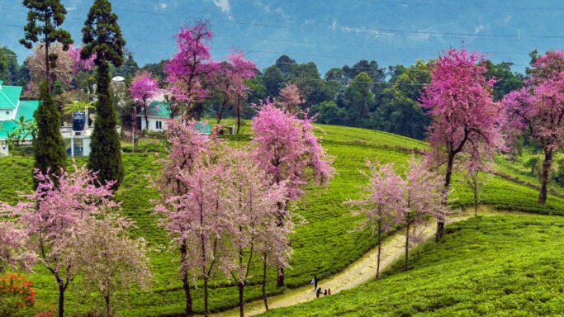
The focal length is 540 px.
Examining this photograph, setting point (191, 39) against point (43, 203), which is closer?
point (43, 203)

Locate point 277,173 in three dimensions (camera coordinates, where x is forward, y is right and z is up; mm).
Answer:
(37432, -358, -1049)

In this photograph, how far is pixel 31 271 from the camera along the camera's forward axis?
2863 centimetres

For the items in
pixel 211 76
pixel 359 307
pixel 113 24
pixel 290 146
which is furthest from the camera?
pixel 211 76

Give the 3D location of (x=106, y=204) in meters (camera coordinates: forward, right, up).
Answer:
(31.25, -10.25, -2.67)

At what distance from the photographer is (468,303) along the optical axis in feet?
77.7

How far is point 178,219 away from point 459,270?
16.1 m

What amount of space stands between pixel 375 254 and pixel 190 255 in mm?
18040

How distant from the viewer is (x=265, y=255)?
31.3 m

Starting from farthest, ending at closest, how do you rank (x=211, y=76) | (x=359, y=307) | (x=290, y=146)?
1. (x=211, y=76)
2. (x=290, y=146)
3. (x=359, y=307)

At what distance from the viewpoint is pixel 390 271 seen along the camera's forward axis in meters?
38.1

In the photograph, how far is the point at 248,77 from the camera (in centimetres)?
7806

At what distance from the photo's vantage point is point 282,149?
37.7 metres

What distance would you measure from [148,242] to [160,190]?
37.7 ft

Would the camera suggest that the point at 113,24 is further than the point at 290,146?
Yes

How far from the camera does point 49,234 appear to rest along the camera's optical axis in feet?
95.9

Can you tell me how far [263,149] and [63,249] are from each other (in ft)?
48.6

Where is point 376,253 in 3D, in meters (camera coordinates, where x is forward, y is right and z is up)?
(43.05, 7.38, -7.49)

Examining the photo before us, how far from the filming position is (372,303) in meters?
27.1

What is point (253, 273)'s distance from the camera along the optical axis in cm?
4003

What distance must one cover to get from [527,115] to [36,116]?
1796 inches

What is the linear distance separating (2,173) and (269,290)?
1402 inches

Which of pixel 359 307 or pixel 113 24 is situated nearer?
pixel 359 307
